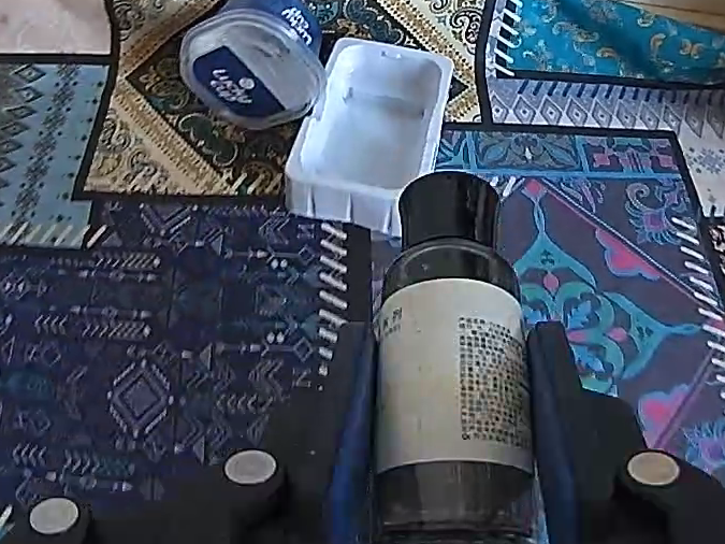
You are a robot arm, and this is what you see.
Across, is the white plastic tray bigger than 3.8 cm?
Yes

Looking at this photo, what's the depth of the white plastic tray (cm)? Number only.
35

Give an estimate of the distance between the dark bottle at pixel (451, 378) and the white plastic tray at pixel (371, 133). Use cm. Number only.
26

